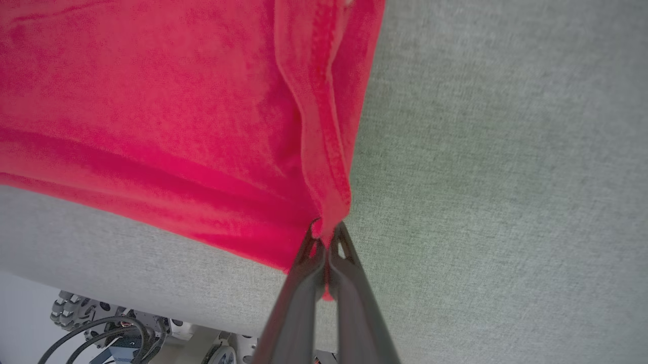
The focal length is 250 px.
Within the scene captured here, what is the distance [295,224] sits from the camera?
0.428ft

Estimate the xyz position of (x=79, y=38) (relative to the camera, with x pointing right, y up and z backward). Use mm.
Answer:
(-112, 66, -108)

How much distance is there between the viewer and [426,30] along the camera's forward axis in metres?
0.101

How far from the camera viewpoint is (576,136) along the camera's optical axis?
0.106 m

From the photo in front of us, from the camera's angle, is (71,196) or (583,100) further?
(71,196)

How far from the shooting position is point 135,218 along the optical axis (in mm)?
145

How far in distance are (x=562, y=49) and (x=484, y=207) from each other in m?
0.074

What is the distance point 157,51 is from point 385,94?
10.2 cm

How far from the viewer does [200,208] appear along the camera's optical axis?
0.442 feet

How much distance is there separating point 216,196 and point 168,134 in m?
0.039

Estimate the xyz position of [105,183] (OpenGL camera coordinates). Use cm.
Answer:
(-11.9, -0.1, -13.3)

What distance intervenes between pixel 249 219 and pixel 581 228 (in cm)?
17.0

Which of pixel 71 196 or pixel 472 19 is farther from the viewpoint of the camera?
pixel 71 196

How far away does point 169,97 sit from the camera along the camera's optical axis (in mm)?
115

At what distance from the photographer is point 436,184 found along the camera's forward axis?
123 mm

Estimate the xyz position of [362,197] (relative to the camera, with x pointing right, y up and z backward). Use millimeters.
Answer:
(21, -9, -131)

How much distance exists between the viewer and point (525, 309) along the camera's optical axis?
0.458 feet

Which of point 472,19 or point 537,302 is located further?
point 537,302

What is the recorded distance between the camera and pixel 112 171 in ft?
0.431

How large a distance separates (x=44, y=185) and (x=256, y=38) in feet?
0.526

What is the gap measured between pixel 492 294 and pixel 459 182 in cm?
7.4
